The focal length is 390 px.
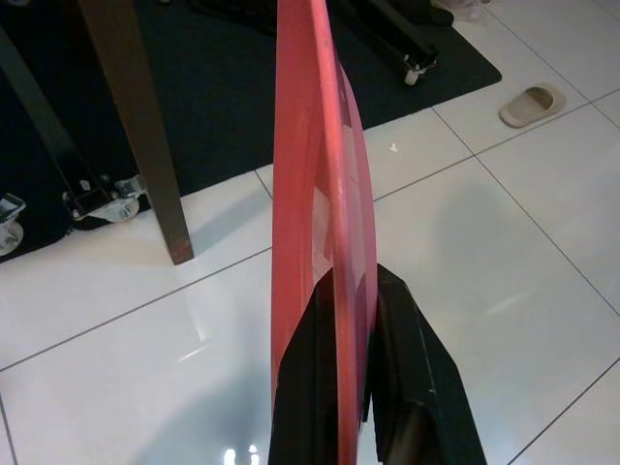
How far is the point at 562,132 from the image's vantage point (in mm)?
1117

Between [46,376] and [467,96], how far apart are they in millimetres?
1192

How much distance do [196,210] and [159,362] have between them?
304mm

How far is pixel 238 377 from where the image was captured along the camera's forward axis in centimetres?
67.3

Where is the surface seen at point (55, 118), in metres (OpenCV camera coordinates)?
(-0.458, -0.196, 0.690)

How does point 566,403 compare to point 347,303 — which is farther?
point 566,403

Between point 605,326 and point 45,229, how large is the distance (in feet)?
3.796

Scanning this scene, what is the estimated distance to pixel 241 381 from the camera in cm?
67.1

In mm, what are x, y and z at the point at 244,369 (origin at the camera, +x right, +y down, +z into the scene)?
(-117, 249, 680)

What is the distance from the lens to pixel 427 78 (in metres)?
1.114

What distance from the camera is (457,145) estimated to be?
1.019 metres

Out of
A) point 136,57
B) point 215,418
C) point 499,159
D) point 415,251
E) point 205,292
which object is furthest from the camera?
point 499,159

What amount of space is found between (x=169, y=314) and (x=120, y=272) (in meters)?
0.124

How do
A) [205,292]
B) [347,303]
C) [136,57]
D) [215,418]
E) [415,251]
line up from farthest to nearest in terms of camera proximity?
1. [415,251]
2. [205,292]
3. [215,418]
4. [136,57]
5. [347,303]

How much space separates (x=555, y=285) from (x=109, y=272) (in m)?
0.934

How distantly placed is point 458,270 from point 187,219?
58.7cm

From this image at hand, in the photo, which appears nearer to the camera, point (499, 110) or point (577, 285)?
point (577, 285)

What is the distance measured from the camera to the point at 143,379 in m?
0.648

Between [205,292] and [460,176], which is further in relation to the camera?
[460,176]

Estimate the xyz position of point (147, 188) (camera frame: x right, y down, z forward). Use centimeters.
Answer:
(-21.8, -5.3, 51.6)

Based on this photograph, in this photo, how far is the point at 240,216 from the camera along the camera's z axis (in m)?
0.819

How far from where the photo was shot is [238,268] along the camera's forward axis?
76.2 centimetres

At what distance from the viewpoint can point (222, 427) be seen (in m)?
0.633
